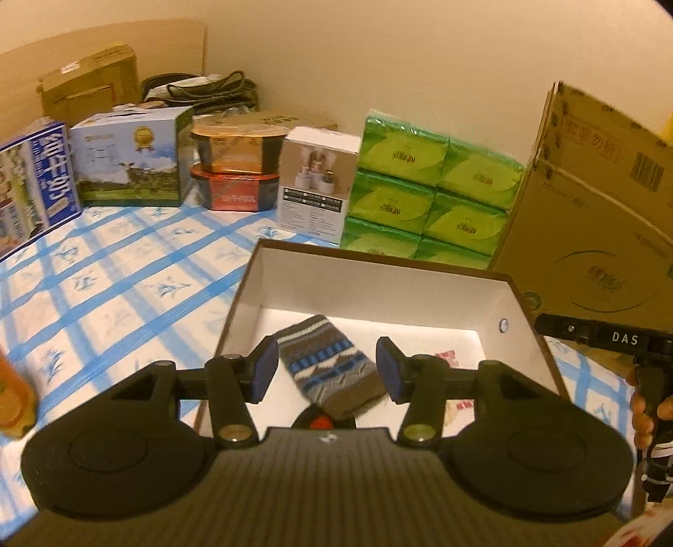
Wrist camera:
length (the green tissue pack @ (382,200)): 12.7 centimetres
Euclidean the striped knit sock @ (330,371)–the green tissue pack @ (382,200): 28.1 centimetres
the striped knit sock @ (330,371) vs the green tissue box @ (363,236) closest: the striped knit sock
